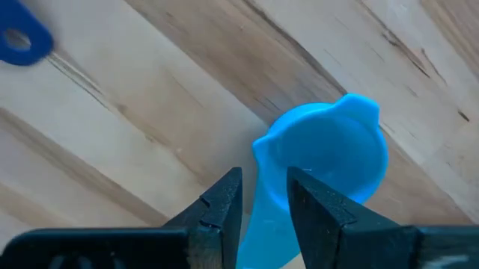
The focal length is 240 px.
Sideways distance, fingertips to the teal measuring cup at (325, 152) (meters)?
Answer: 0.033 to the right
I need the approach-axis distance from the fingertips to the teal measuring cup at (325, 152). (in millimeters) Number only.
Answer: 23
